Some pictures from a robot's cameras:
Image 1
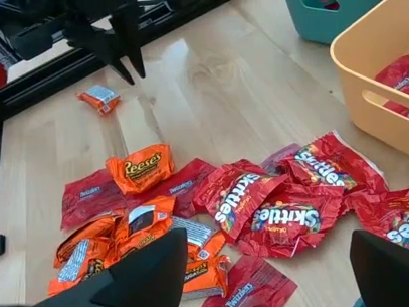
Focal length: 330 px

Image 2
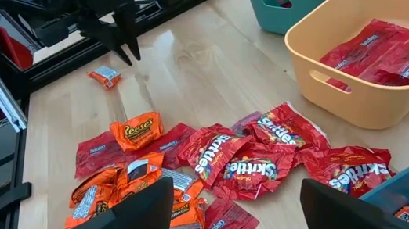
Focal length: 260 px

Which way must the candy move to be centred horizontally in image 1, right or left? right
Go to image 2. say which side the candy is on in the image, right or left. left
